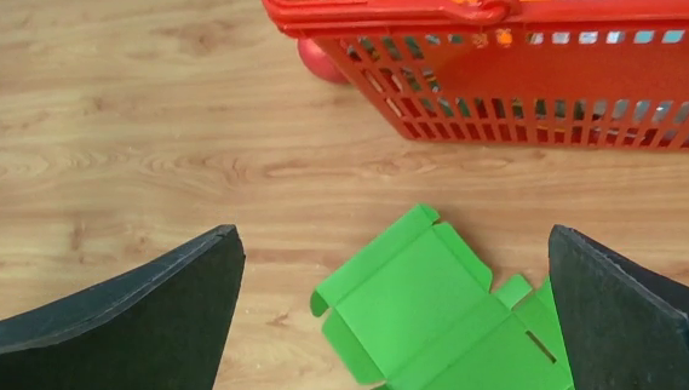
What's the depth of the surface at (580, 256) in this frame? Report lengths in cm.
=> Around 11.6 centimeters
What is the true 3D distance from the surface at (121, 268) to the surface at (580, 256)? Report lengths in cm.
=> Around 56.3 centimeters
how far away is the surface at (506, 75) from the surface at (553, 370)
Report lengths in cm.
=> Around 23.3 centimeters
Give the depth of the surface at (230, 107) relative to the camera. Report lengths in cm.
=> Around 62.5 centimeters
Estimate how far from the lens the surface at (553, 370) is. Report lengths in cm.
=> Around 40.0 centimeters
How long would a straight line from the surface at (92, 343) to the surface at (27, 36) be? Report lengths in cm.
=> Around 87.9 centimeters
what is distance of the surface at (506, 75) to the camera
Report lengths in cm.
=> Around 35.5 centimeters
